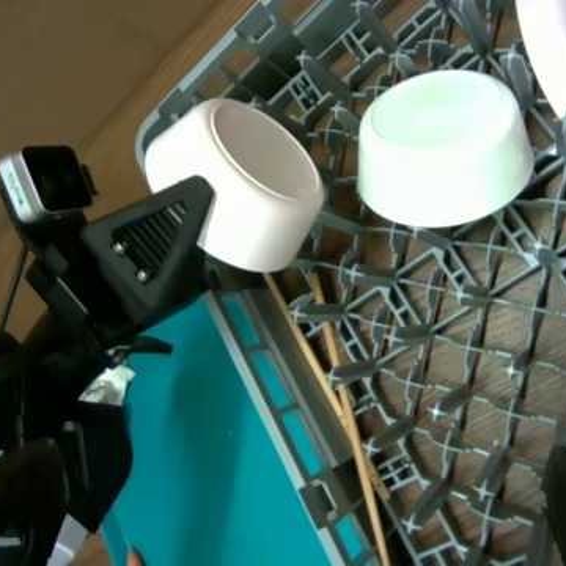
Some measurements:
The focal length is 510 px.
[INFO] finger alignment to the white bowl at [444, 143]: right by 8 cm, up by 2 cm
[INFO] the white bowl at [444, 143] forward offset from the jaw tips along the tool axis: 25 cm
